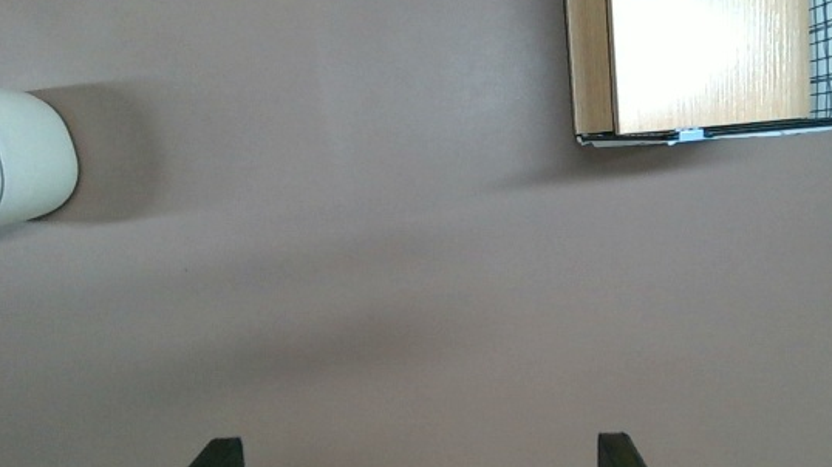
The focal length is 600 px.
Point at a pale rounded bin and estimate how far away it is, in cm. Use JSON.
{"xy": [19, 155], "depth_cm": 50.6}
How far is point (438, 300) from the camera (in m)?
0.64
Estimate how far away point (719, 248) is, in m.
0.65
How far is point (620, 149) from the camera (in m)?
0.63
